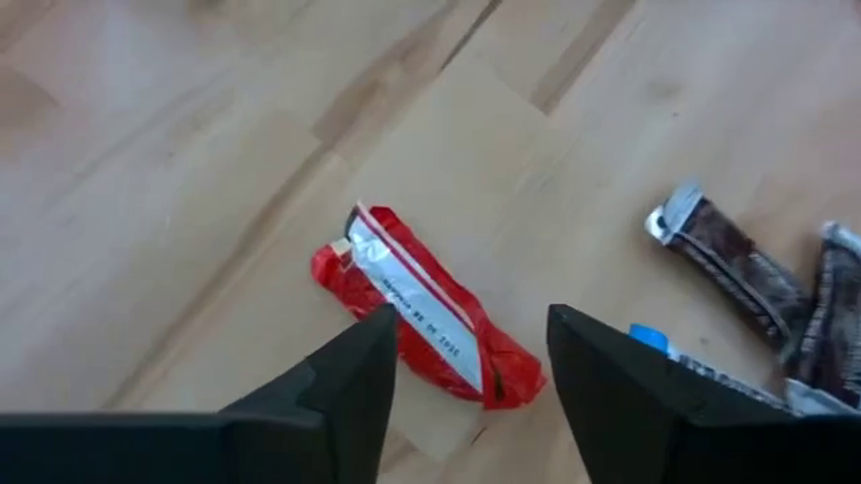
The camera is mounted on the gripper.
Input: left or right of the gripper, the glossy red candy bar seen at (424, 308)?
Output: left
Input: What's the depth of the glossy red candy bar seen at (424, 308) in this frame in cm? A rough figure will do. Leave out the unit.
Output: 13
